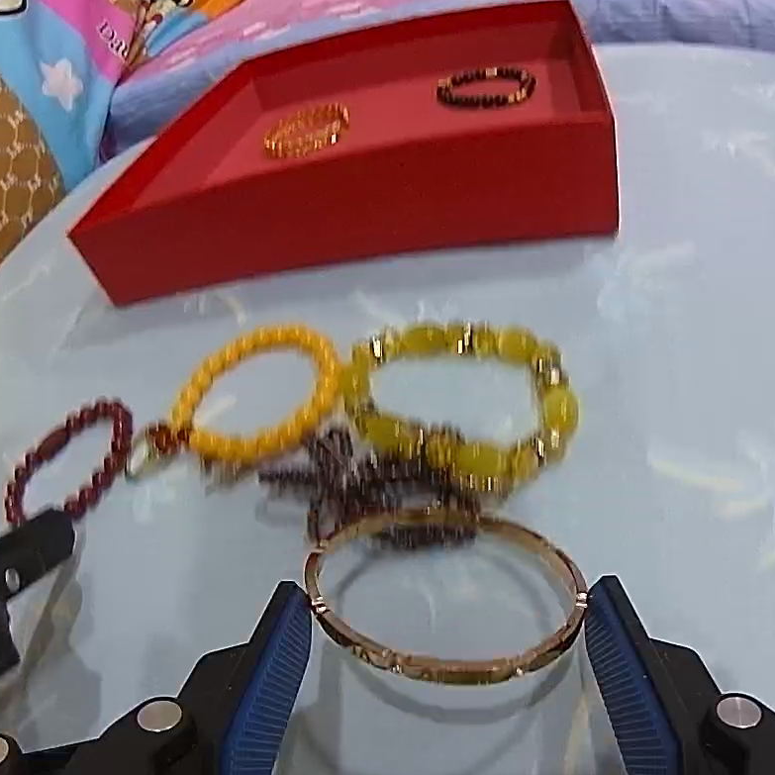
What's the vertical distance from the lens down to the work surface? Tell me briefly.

The camera is at 136 mm.

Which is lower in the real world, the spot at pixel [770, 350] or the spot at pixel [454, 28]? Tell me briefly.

It's the spot at pixel [770, 350].

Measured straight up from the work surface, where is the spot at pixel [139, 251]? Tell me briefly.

Its height is 30 mm.

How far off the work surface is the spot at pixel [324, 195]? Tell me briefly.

It's 35 mm up.

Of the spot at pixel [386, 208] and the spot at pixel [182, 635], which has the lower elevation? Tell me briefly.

The spot at pixel [182, 635] is lower.

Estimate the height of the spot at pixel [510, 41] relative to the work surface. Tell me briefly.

It's 17 mm up.

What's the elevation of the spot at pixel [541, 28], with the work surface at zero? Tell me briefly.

It's 24 mm up.

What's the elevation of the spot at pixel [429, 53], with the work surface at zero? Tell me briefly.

Its height is 17 mm.

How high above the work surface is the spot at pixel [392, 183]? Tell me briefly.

It's 35 mm up.

